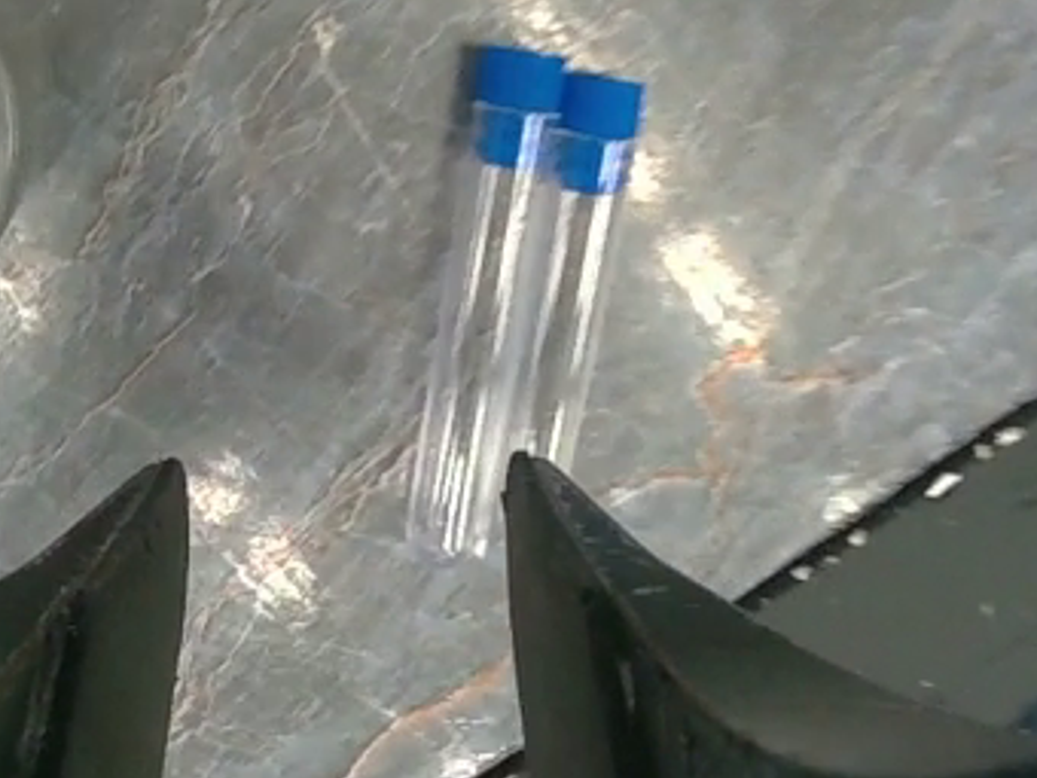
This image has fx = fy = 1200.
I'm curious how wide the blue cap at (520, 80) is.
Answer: Around 1.2cm across.
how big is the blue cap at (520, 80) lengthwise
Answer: Maybe 1.6cm.
